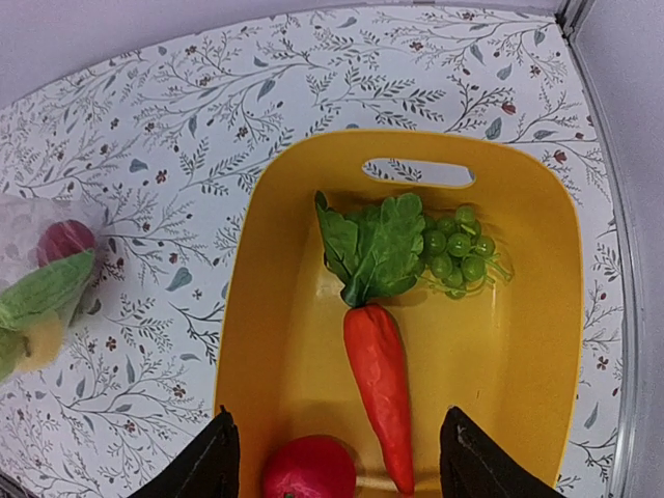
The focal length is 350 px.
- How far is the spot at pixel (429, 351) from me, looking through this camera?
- 286 mm.
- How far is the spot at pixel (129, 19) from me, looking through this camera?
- 383 mm.
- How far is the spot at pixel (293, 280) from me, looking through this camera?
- 292 mm.
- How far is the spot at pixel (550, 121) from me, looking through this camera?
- 313 mm.
